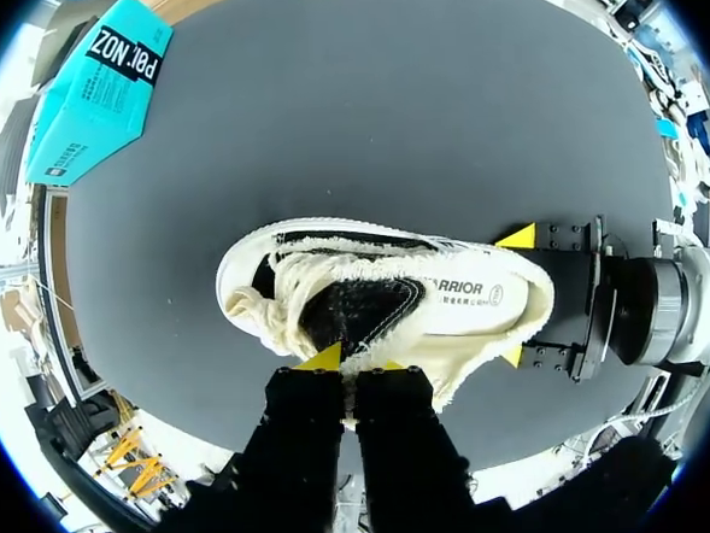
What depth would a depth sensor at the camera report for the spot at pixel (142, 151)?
~22.4 centimeters
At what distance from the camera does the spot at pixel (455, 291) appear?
~16.0 centimeters
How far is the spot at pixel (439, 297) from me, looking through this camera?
~16.0 centimeters
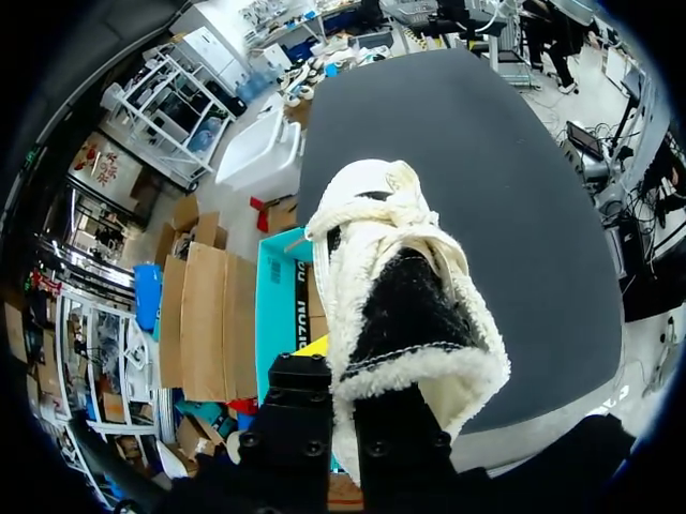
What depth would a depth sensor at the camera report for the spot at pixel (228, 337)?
~57.3 centimeters
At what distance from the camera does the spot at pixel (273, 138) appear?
~80.3 centimeters
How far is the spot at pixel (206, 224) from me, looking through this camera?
~153.4 centimeters
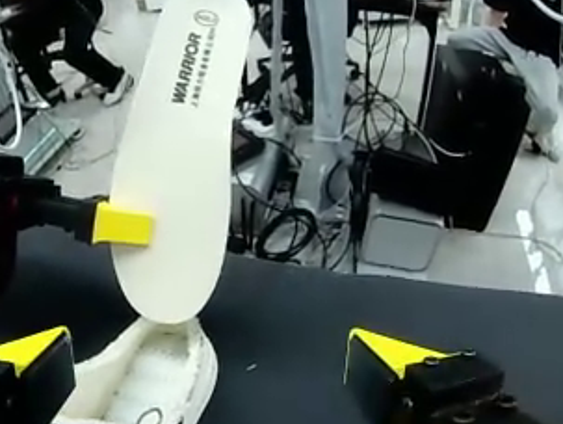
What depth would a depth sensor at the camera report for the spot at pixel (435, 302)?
~36.7 centimeters
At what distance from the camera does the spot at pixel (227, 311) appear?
~36.2 centimeters
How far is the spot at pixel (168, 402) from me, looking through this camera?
~28.5 centimeters
